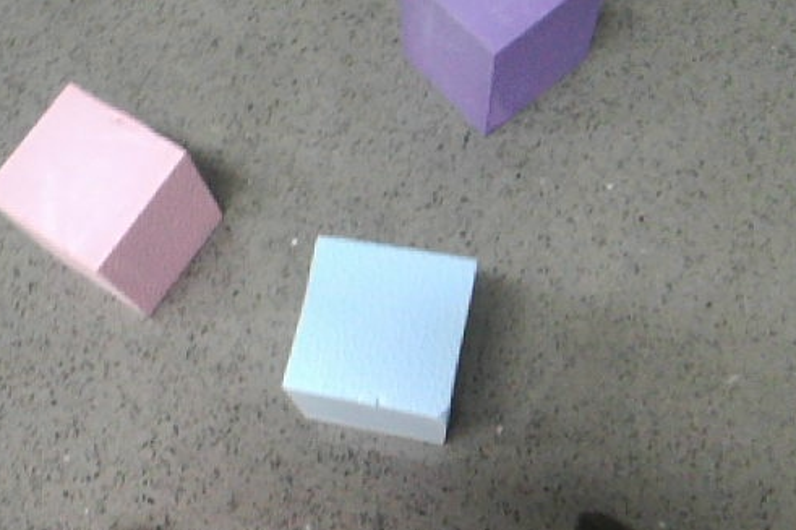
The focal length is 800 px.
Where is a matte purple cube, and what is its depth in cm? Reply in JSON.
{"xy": [490, 52], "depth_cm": 30.7}
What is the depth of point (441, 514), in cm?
32.3
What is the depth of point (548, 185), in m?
0.354
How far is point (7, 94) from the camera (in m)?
0.404
